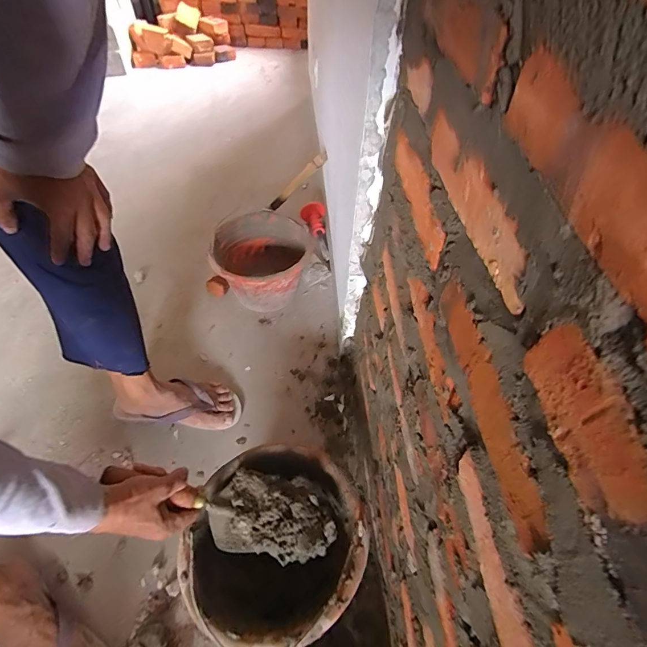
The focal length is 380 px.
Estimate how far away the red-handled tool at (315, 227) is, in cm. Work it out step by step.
Opposite edges: (320, 202), (323, 247)
True size across the line of sight ≈ 14.0 cm
Size in the image = √((323 - 320)² + (247 - 202)²) = 45 px
Depth = focal length · true size / size in the image = 380 · 14.0 / 45 = 118.2 cm
